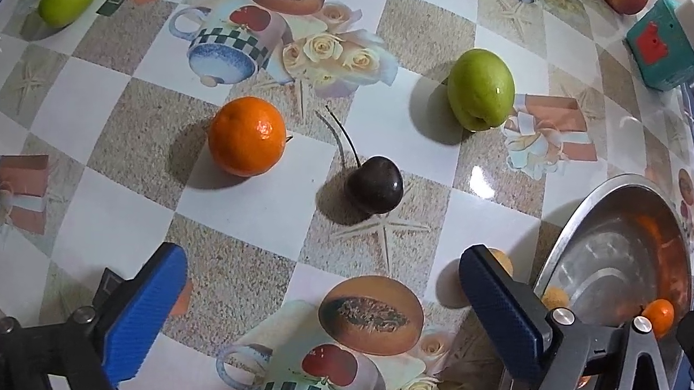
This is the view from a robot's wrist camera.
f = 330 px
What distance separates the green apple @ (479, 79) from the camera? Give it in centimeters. 15.3 cm
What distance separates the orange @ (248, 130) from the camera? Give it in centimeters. 13.8 cm
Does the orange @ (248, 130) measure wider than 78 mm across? No
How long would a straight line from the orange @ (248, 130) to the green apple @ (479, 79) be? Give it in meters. 0.117 m
